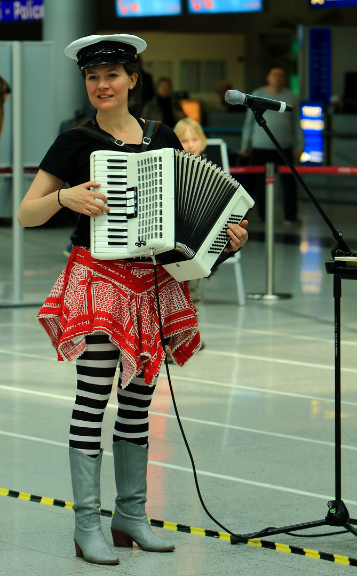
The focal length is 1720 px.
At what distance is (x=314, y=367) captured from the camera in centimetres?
1157

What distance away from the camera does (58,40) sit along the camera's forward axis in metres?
25.7

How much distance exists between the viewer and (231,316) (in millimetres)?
14859

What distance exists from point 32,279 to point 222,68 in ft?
100.0

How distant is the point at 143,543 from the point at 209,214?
121cm

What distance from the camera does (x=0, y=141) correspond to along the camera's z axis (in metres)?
15.5

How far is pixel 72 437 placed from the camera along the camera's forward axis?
19.6 ft

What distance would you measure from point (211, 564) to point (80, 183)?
1399mm

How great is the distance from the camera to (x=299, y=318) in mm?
14687

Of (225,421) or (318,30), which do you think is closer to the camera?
(225,421)

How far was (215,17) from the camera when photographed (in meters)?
47.1

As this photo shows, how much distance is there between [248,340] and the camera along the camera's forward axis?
1314cm

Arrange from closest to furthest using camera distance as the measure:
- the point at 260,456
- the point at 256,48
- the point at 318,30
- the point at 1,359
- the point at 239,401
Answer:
the point at 260,456 → the point at 239,401 → the point at 1,359 → the point at 318,30 → the point at 256,48

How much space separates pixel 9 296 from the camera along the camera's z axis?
1639cm

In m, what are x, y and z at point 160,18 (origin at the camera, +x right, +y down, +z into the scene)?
(-0.48, -7.43, 47.37)

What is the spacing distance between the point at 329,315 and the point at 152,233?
9.43 m

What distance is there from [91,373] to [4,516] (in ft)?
4.01

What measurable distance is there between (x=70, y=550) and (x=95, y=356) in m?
0.83

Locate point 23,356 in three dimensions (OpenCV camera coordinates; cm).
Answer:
(-109, 48, 1215)

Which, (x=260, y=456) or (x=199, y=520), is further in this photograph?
(x=260, y=456)

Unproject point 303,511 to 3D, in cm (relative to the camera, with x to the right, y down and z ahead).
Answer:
(50, 90, 693)

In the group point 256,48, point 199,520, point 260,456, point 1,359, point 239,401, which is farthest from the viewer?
point 256,48
